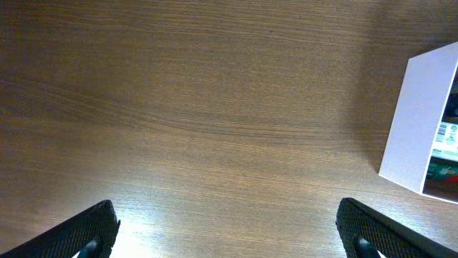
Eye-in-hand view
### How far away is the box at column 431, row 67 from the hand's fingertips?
around 36.0 centimetres

